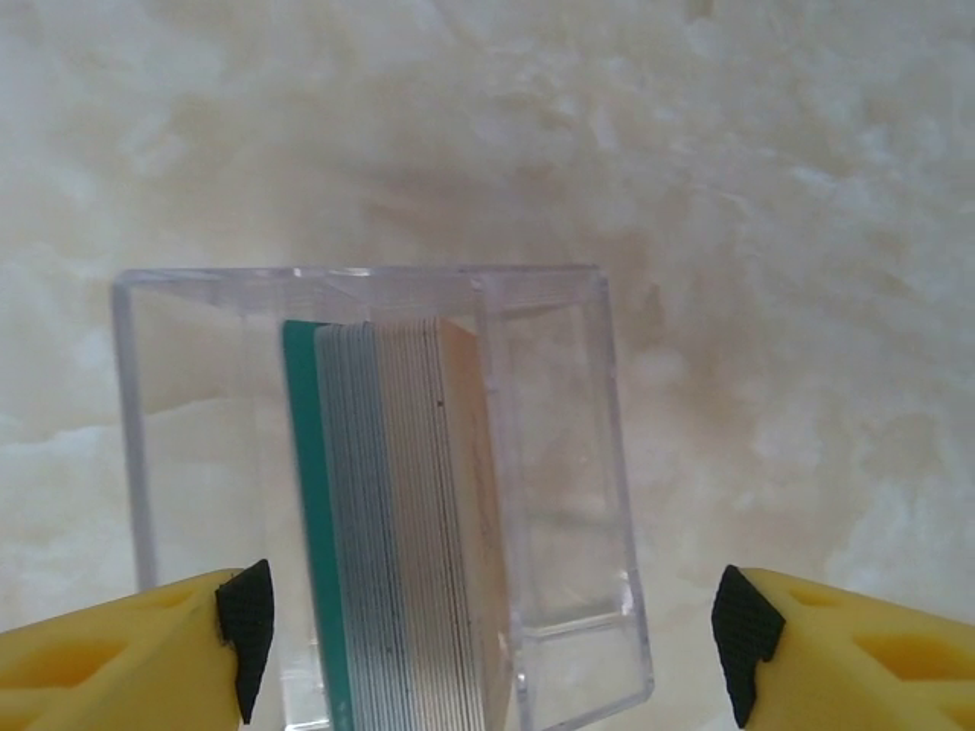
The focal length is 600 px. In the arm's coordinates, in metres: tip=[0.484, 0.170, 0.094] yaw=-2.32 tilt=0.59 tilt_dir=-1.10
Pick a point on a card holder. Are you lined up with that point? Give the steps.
Card holder: pixel (564, 459)
Going straight down, the gripper lands at: (425, 523)
Gap right in the image ~ 0.042 m
Gap up in the image ~ 0.018 m
Image right, in the arm's axes = (cos(yaw), sin(yaw)) = (cos(-2.32), sin(-2.32)) = (-0.681, -0.732)
Image up, in the arm's axes = (-sin(yaw), cos(yaw)) = (0.732, -0.681)
Move = gap right * image right + gap up * image up = 0.042 * (-0.681, -0.732) + 0.018 * (0.732, -0.681) = (-0.015, -0.043) m
Target = tip + move = (0.484, 0.170) + (-0.015, -0.043) = (0.469, 0.127) m
Length of the move = sqrt((-0.015)**2 + (-0.043)**2) = 0.046 m
Lined up (within 0.02 m)? 0.046 >= 0.02, so no
